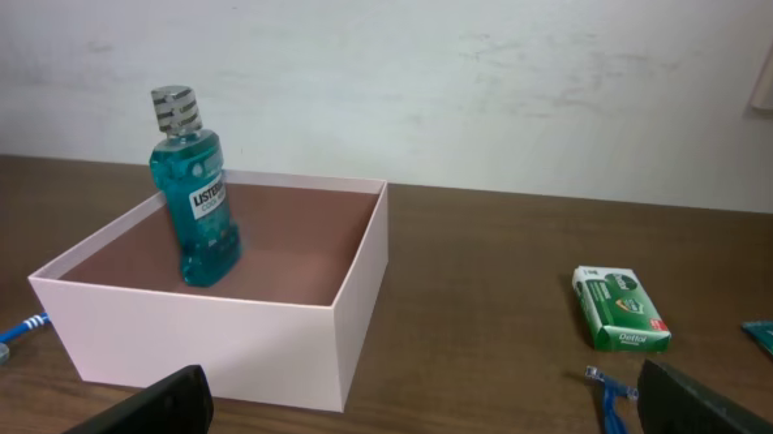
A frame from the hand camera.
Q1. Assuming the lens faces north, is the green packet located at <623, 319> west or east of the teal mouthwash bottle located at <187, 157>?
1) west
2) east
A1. 2) east

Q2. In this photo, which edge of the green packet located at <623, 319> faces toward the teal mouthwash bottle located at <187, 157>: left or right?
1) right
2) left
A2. 2) left

